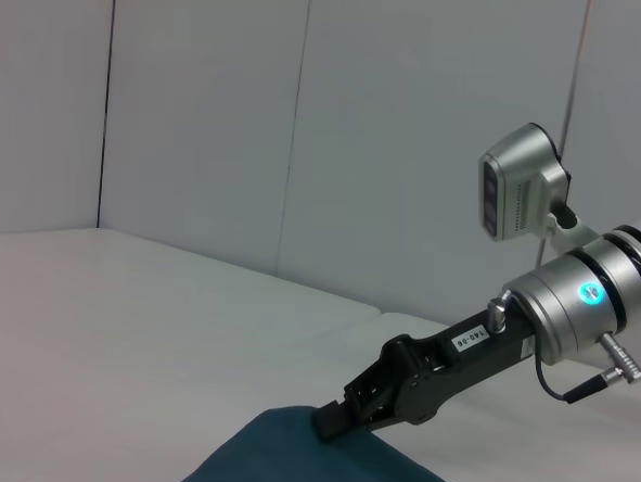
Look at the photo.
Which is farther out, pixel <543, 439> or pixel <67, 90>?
It's pixel <67, 90>.
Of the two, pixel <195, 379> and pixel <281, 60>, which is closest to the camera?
It's pixel <195, 379>.
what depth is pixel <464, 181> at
Depth: 89.2 centimetres.
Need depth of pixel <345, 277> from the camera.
Estimated at 99.5 centimetres.
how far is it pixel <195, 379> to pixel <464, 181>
I'd say 47.2 centimetres.
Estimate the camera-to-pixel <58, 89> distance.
Its depth is about 110.2 centimetres.
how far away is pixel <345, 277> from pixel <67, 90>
About 57.4 centimetres apart.
